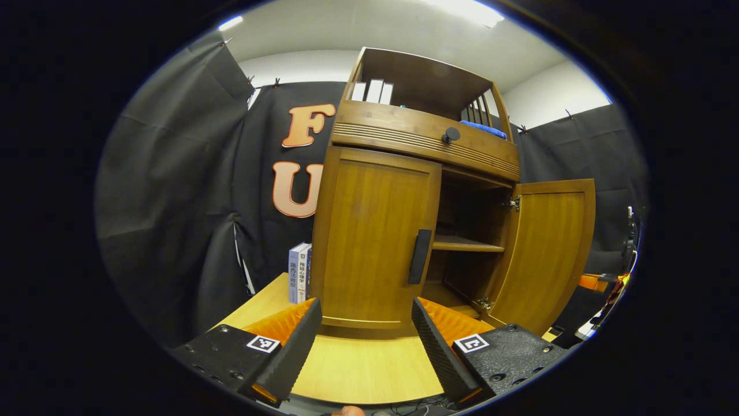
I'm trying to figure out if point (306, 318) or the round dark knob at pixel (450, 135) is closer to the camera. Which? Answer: point (306, 318)
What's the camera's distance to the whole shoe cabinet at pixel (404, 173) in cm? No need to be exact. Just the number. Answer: 42
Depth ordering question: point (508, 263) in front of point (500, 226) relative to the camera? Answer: Yes
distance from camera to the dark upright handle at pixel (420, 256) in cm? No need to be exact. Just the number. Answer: 40
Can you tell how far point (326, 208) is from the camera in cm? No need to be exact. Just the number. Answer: 41
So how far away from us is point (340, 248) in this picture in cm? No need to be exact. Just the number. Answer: 41
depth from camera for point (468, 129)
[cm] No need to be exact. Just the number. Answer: 44
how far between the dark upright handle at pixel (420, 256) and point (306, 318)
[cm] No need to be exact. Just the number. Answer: 33
